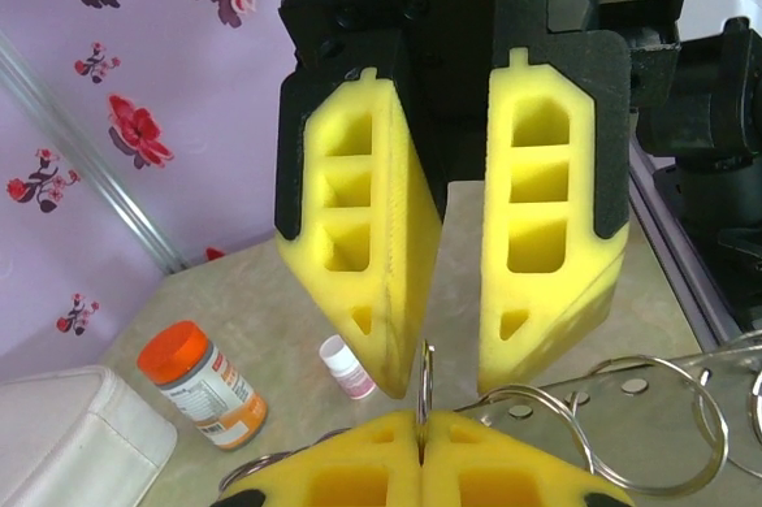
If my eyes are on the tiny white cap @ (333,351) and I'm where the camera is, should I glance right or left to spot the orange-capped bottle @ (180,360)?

Left

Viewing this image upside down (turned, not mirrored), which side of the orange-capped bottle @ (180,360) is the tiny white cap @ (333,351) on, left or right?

Left

